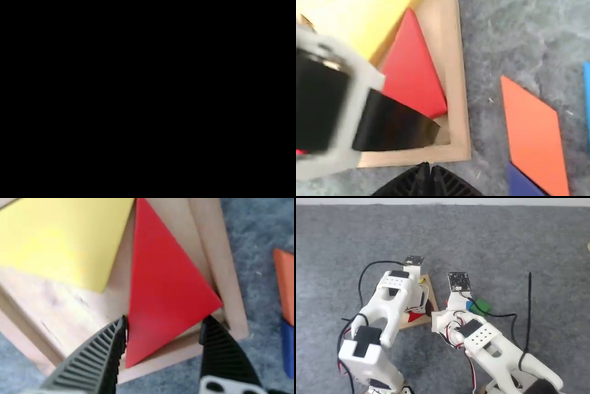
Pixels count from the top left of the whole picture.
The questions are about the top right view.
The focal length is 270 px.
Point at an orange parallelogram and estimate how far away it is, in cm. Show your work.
Pixel: (534, 141)
Endpoints: (509, 146), (560, 138)
Size in the image = sqrt((560 - 509)^2 + (146 - 138)^2) = 52 px
Actual size: about 2.6 cm
Depth = focal length * actual size / size in the image = 270 * 2.6 / 52 = 13.5 cm
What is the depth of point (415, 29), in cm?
16.4
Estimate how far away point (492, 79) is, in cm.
15.6
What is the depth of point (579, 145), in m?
0.14
